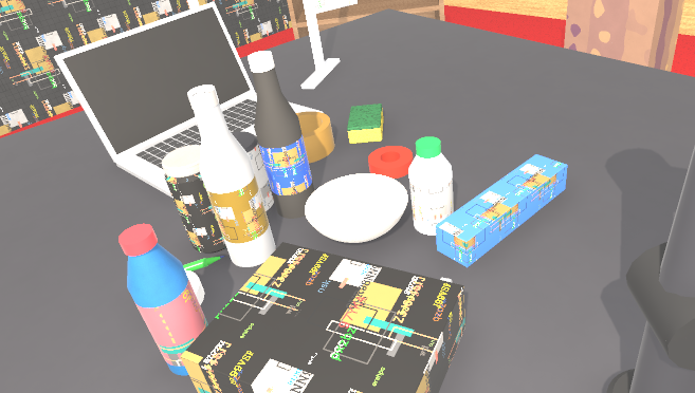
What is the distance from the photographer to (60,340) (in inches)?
23.92

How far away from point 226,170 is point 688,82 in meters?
0.82

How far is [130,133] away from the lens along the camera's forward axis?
96.4 cm

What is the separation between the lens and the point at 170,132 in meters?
1.01

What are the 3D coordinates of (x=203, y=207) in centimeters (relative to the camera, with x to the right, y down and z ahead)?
(-18.1, 1.4, 65.4)

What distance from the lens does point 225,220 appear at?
625mm

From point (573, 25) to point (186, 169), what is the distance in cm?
157.1

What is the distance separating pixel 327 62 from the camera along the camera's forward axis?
1.22 metres

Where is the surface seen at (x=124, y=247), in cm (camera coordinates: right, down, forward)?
(-19.6, 4.5, 45.9)

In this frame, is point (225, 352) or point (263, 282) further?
point (263, 282)

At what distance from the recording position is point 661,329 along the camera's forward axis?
12.70 inches

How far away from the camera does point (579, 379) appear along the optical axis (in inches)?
18.38

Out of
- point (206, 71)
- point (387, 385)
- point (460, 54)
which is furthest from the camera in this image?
point (460, 54)

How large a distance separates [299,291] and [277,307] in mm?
29

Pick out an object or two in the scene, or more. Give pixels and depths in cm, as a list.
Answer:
- box (330,347): 46.3 cm
- sponge (365,124): 87.9 cm
- bowl (357,207): 72.9 cm

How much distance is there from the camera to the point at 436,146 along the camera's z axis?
605mm

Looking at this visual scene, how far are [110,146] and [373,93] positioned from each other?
0.51 meters

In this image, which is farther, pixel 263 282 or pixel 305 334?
pixel 263 282
